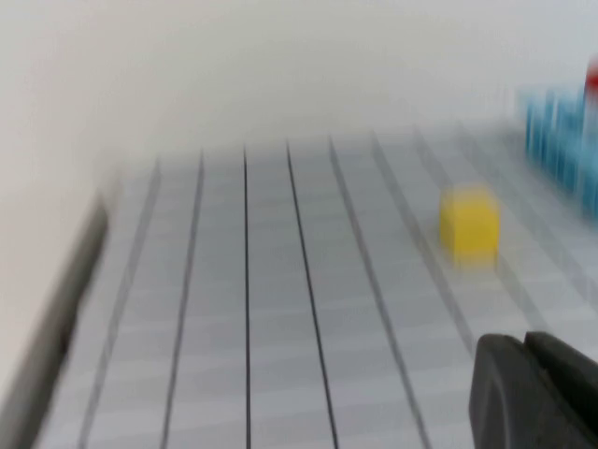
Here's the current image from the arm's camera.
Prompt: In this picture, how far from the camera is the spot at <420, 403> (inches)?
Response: approx. 13.3 in

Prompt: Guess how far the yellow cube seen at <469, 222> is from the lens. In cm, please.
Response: approx. 44.2 cm

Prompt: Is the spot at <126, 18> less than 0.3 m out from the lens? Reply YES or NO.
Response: NO

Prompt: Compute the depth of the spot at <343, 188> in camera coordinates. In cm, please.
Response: approx. 57.9 cm

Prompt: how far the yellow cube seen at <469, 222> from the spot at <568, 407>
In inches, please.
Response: approx. 14.6 in

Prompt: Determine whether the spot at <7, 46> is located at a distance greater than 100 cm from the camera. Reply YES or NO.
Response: NO

